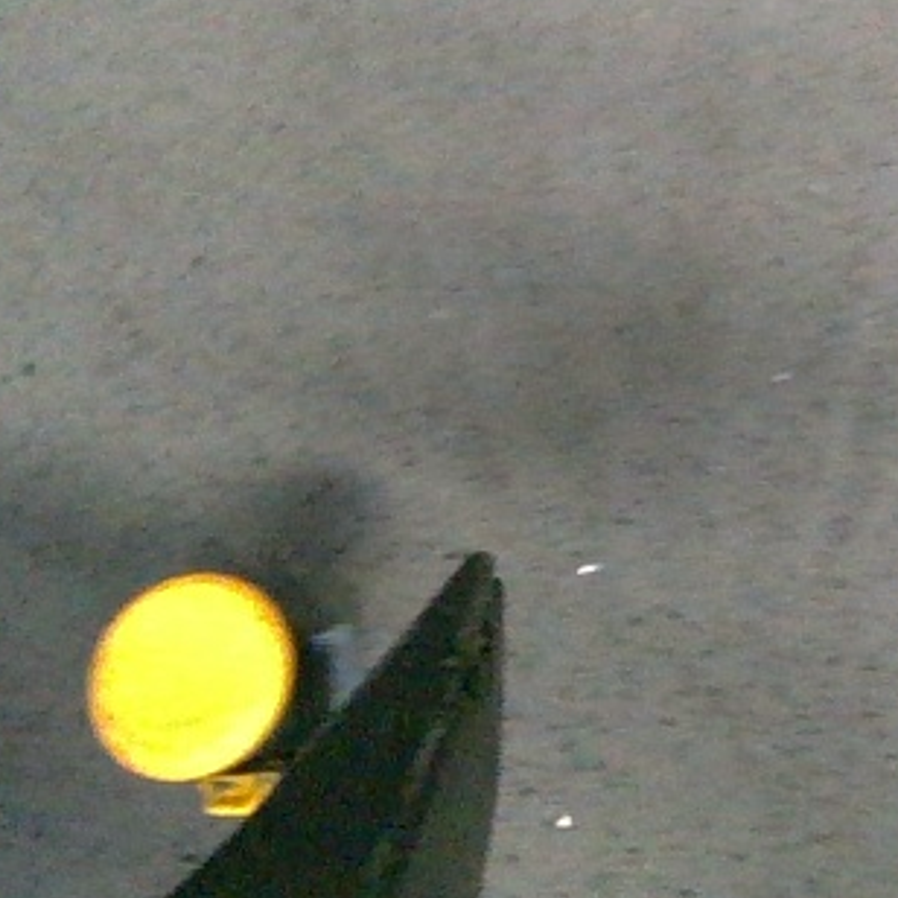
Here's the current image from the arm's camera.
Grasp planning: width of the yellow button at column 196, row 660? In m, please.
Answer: 0.039 m.
